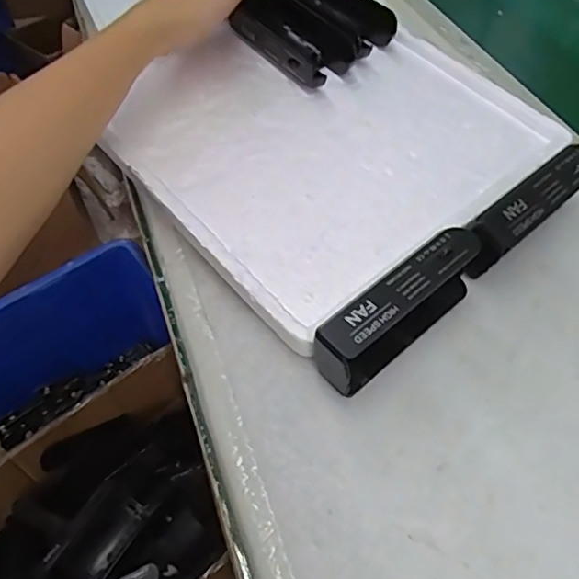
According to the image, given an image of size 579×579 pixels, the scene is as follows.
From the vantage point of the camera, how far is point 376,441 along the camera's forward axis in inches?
11.07

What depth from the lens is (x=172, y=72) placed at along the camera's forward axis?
41.9 centimetres

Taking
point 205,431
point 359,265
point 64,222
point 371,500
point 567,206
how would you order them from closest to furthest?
point 371,500
point 205,431
point 359,265
point 567,206
point 64,222

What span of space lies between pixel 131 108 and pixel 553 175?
28.6 centimetres

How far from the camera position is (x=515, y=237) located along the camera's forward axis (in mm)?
304

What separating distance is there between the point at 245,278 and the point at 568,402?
18.6cm

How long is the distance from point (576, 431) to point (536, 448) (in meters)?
0.025

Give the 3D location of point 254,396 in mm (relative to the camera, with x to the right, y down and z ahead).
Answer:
(-19, 57, 298)

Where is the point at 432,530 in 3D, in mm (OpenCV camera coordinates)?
(66, 111, 256)

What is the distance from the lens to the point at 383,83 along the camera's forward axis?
41.6cm

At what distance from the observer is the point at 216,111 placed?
15.78 inches

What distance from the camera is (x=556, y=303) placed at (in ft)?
1.073

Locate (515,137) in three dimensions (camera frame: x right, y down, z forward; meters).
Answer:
(0.157, -0.106, 0.380)

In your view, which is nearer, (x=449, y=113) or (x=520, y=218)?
(x=520, y=218)

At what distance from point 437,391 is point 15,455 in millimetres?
505

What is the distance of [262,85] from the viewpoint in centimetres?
41.7

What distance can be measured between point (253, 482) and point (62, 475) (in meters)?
0.439

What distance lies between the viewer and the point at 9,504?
0.632 meters

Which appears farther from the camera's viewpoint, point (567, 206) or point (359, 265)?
point (567, 206)

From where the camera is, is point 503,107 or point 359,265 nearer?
point 359,265

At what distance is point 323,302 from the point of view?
314mm

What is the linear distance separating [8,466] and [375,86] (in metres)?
0.542

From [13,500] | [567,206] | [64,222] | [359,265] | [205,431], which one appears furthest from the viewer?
[64,222]
